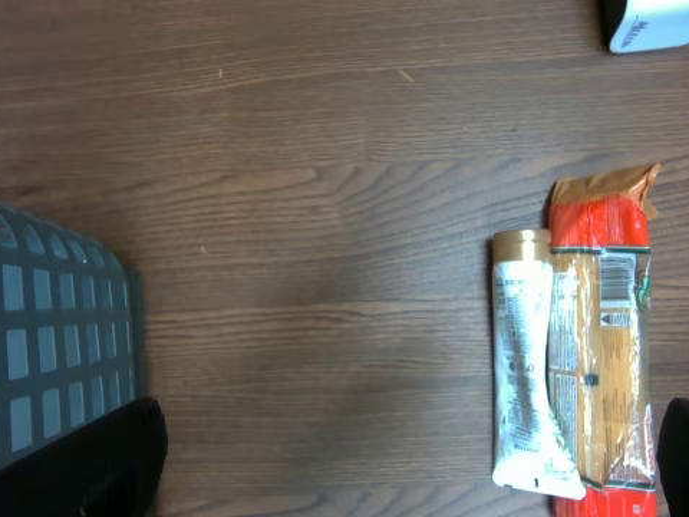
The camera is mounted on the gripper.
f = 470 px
fingertips to the orange package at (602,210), forward component along the tool axis only? [centimeters] No need to be exact. Digits only.
28
I'm aiming for the orange package: left or right from here?
right
